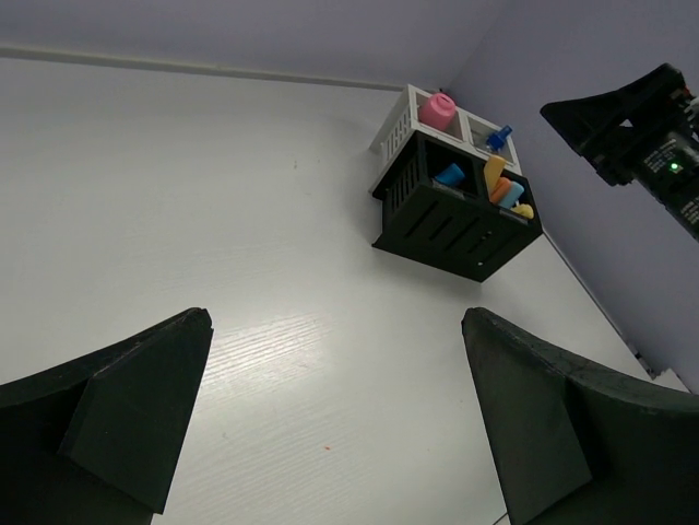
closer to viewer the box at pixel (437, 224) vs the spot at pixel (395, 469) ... The spot at pixel (395, 469).
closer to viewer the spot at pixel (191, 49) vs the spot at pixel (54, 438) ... The spot at pixel (54, 438).
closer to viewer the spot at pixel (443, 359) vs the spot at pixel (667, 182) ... The spot at pixel (667, 182).
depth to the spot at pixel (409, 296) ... 56.7 cm.
